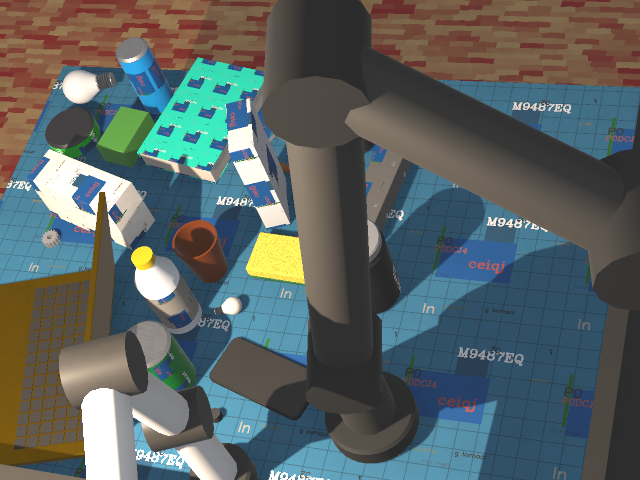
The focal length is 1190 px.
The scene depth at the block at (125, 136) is 189 cm.
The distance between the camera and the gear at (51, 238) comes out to 185 cm.
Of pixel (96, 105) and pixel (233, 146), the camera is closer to pixel (233, 146).
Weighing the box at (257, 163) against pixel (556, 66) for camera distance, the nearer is the box at (257, 163).
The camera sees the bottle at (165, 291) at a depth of 162 cm.
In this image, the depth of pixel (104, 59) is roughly 332 cm.
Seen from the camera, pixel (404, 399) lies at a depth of 152 cm.
